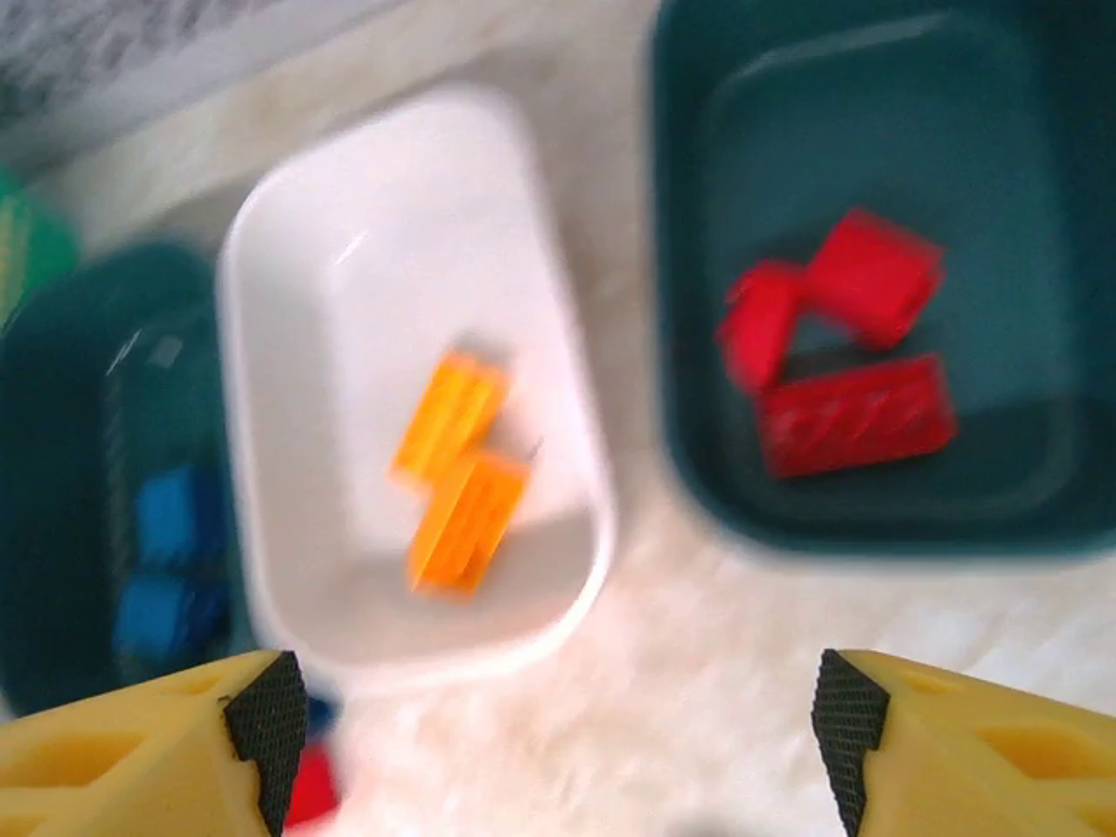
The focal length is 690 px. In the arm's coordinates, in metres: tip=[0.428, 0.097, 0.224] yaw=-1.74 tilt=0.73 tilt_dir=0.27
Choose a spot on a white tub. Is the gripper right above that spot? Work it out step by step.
White tub: at (576, 506)
Where the gripper would land: (738, 602)
Gap right in the picture ≈ -0.071 m
Gap up in the picture ≈ 0.043 m
Picture right, in the arm's axes = (cos(yaw), sin(yaw)) = (cos(-1.74), sin(-1.74)) = (-0.168, -0.986)
Picture up, in the arm's axes = (-sin(yaw), cos(yaw)) = (0.986, -0.168)
Move = gap right * picture right + gap up * picture up = -0.071 * (-0.168, -0.986) + 0.043 * (0.986, -0.168) = (0.054, 0.063) m
Target = tip + move = (0.428, 0.097) + (0.054, 0.063) = (0.482, 0.160) m
Distance to move = sqrt(0.054^2 + 0.063^2) = 0.083 m
Lined up (within 0.02 m)? 0.083 >= 0.02, so no
